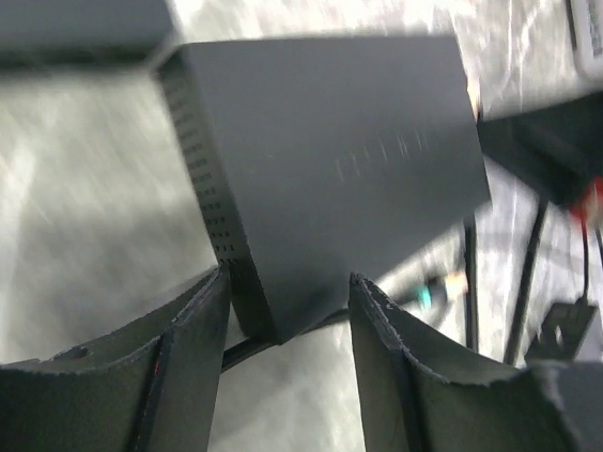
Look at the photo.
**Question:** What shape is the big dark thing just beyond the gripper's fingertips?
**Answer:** A flat, rectangular box

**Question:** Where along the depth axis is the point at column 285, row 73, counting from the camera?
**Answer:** about 14.7 cm

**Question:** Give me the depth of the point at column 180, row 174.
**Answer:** about 14.6 cm

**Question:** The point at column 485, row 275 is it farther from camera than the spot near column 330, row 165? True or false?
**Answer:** true

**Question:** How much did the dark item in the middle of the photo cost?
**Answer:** Can't tell from the photo

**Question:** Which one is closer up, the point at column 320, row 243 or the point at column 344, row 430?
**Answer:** the point at column 320, row 243

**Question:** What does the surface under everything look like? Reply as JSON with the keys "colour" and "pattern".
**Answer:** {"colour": "pale grey", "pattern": "faint, blurry light and dark patches"}

